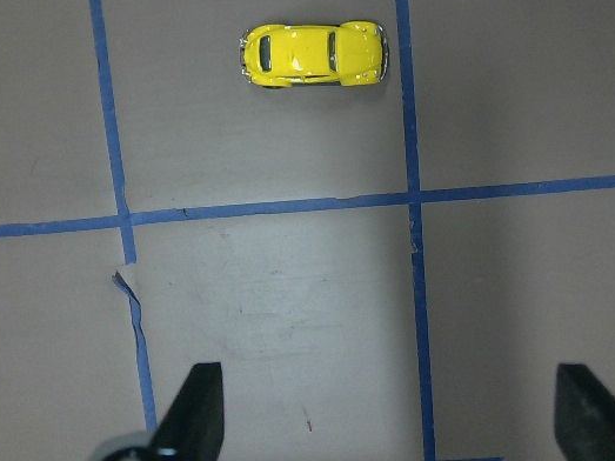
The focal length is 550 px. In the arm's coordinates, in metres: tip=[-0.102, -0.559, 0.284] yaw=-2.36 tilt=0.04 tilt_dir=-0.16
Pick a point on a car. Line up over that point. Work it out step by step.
Car: pixel (283, 55)
Going straight down, the gripper lands at: (368, 219)
Error right in the image ≈ -0.061 m
Error up in the image ≈ 0.129 m
Image right, in the arm's axes = (cos(yaw), sin(yaw)) = (cos(-2.36), sin(-2.36)) = (-0.710, -0.704)
Image up, in the arm's axes = (-sin(yaw), cos(yaw)) = (0.704, -0.710)
Move = error right × image right + error up × image up = -0.061 × (-0.710, -0.704) + 0.129 × (0.704, -0.710) = (0.134, -0.049) m
New position = tip + move = (-0.102, -0.559) + (0.134, -0.049) = (0.032, -0.608) m
Distance to move = √(0.134² + (-0.049)²) = 0.143 m
Already lined up (within 0.02 m)? 0.143 ≥ 0.02, so no
